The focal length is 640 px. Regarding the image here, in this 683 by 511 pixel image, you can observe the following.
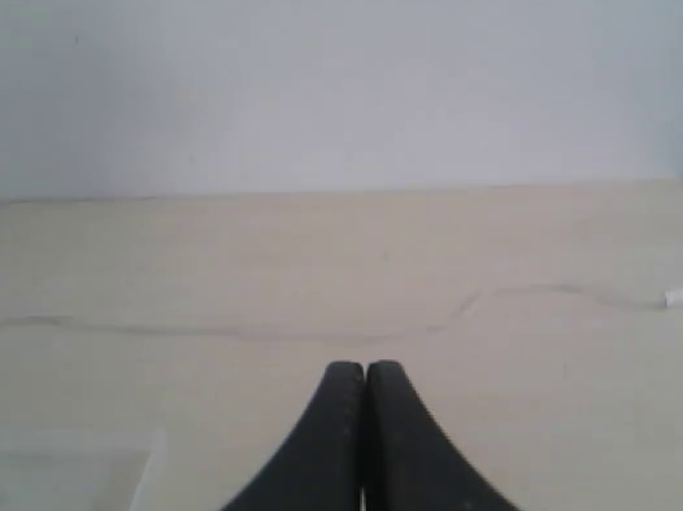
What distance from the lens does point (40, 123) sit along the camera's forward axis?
659mm

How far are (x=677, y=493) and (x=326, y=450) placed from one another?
34.4 centimetres

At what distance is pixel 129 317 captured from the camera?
520 mm

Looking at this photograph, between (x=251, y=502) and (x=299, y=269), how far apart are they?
502 mm

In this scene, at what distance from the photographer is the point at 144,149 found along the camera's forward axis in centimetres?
67.6

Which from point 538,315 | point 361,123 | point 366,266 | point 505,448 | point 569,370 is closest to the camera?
point 505,448

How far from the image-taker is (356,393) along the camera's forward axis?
102mm

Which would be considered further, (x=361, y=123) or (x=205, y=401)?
(x=361, y=123)

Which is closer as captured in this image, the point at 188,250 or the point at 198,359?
the point at 198,359

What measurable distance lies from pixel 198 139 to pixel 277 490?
629 millimetres

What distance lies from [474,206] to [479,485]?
616mm

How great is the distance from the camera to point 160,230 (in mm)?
651

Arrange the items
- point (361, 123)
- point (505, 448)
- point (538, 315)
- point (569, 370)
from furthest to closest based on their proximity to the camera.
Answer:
1. point (361, 123)
2. point (538, 315)
3. point (569, 370)
4. point (505, 448)

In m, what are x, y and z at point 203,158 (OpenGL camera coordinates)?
(-0.147, 0.103, -0.683)

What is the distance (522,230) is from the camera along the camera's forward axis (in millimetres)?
630

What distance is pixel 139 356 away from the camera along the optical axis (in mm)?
475

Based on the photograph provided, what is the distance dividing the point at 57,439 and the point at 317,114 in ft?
1.28

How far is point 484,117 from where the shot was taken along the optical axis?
2.175ft

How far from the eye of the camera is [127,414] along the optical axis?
0.42 meters

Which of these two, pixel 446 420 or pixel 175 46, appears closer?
pixel 446 420

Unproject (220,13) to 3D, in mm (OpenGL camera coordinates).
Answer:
(-114, 229, -603)

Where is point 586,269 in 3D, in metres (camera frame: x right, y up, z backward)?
(0.216, -0.012, -0.562)

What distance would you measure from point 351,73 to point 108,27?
0.23 metres
